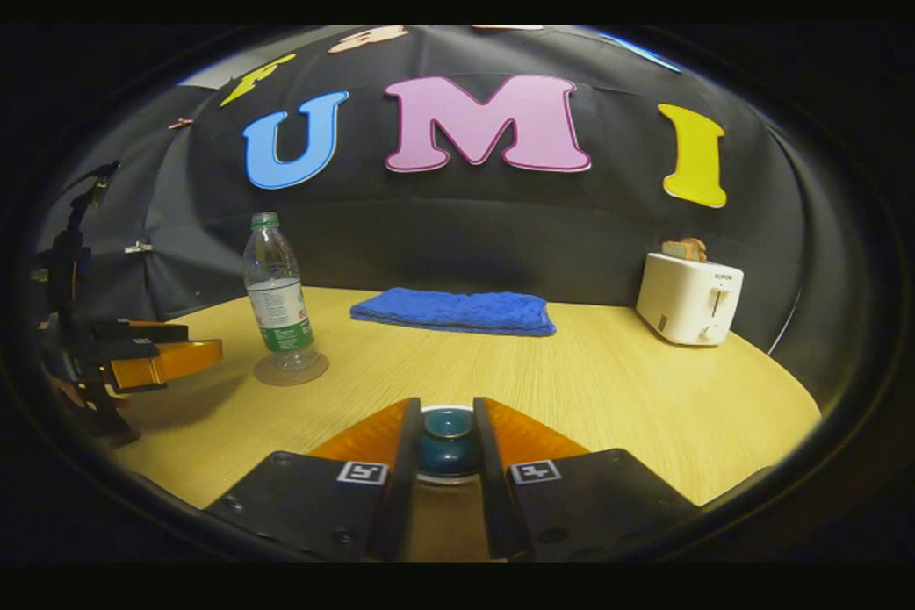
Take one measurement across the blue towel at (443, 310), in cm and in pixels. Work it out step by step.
True span: about 34.0 cm
Opposite edges: (351, 307), (547, 315)
Span in the image = sqrt((547 - 351)^2 + (315 - 307)^2) = 196 px
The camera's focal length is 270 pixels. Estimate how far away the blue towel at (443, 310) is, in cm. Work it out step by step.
Distance = focal length * true span / span in the image = 270 * 34.0 / 196 = 46.8 cm
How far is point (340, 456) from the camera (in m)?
0.078
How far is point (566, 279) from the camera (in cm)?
50.1
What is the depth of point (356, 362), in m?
0.317
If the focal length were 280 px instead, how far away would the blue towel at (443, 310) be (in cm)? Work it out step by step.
Distance = focal length * true span / span in the image = 280 * 34.0 / 196 = 48.6 cm
